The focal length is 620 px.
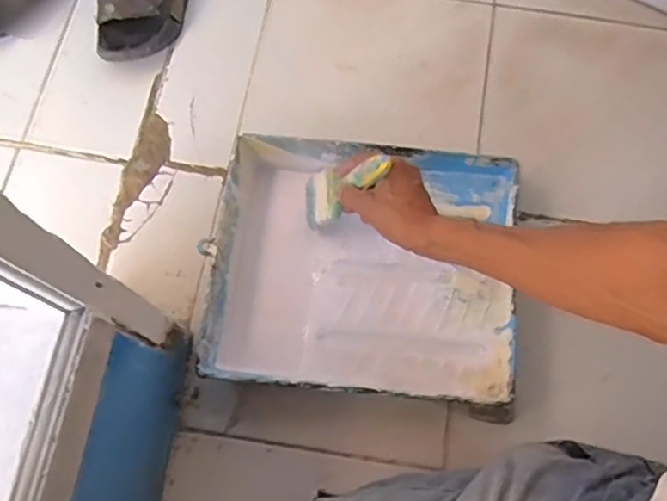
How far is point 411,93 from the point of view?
0.893 meters

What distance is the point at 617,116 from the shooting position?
85.2 centimetres

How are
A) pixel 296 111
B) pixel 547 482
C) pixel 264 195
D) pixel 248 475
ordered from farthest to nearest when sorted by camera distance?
pixel 296 111 → pixel 264 195 → pixel 248 475 → pixel 547 482

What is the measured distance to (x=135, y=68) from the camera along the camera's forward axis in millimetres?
901

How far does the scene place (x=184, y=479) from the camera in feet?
2.338

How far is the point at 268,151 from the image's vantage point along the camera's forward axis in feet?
2.559

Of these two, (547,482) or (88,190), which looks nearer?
(547,482)

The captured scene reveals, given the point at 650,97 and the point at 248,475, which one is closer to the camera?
the point at 248,475

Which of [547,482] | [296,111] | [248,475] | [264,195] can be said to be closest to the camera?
[547,482]

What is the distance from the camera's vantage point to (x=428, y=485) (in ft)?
1.834

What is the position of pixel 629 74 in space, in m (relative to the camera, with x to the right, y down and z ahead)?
(0.421, -0.250, 0.865)

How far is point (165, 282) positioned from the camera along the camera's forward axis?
0.789 metres

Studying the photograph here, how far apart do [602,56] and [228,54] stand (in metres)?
0.537

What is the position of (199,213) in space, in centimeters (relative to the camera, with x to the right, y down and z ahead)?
(-17.3, -4.8, 82.3)

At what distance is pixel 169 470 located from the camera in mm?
717

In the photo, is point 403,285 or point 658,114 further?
point 658,114

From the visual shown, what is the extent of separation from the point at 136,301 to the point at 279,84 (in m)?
0.423

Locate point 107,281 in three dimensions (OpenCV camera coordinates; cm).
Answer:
(-18.4, 2.6, 52.0)

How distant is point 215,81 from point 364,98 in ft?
0.691

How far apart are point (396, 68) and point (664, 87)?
38.1 cm

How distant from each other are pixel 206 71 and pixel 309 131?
0.167 m

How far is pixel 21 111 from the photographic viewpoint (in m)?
0.877

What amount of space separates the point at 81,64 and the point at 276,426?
566mm
